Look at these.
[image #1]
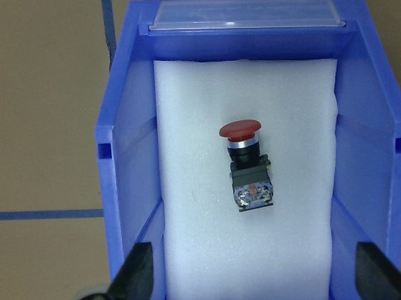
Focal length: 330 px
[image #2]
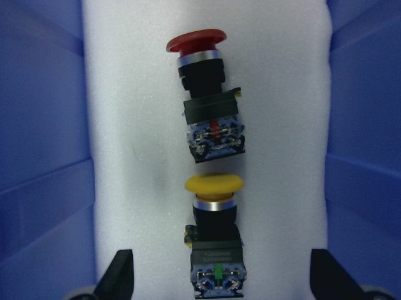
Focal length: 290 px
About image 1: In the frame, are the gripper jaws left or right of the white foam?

left

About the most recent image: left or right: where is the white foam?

right

